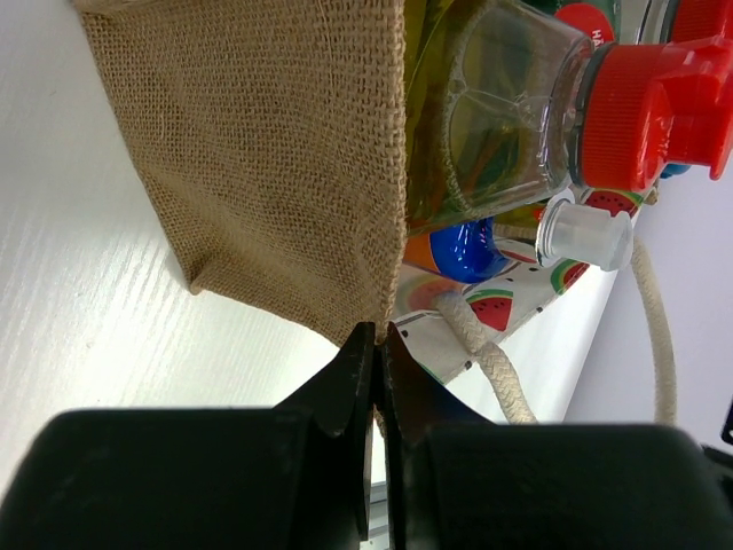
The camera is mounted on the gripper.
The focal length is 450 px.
### depth from camera for the surface at column 435, row 185
Looks like 9.8cm.

### Determine whether the surface at column 520, row 49 is located at a distance greater than 3.7cm from the camera. (Y/N)
Y.

### Say the depth of the surface at column 420, row 37.
It's roughly 8.9cm from the lens.

### distance from camera to the surface at column 357, row 241?
Maybe 11.9cm.

### i need the depth for the surface at column 164, row 84
Estimated at 15.1cm.

